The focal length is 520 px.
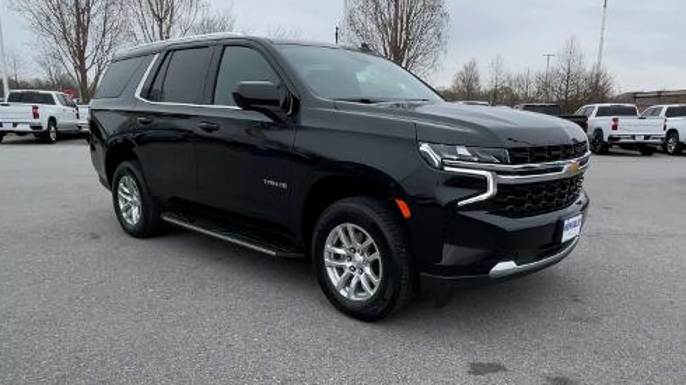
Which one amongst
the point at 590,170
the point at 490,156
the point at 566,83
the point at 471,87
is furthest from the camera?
the point at 471,87

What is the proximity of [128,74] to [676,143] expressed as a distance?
18255 mm

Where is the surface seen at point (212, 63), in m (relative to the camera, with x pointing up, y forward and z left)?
(1.13, 4.48, 1.15)

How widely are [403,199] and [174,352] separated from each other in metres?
1.64

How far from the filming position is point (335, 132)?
11.3 ft

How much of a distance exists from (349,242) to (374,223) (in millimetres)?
336

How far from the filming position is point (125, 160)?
5.58 meters

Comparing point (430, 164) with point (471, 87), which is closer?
point (430, 164)

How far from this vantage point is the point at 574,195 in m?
3.72

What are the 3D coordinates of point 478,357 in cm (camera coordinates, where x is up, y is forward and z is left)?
(-97, 310, -79)

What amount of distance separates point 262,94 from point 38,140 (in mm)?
19729

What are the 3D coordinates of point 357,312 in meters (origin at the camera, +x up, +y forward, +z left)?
(-0.80, 3.48, -0.10)

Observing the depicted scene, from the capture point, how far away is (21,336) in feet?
10.6

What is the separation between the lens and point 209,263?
4.71 meters

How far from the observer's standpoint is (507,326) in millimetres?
3512

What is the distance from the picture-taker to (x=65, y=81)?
140 feet

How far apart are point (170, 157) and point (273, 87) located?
1.72 meters

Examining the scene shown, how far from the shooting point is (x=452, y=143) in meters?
3.02

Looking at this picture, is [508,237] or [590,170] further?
[590,170]

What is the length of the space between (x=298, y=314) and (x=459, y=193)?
1446 millimetres

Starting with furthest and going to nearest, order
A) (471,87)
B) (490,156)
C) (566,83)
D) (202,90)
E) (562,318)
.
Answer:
(471,87), (566,83), (202,90), (562,318), (490,156)

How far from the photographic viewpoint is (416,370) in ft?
9.63

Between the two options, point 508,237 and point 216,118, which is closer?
point 508,237
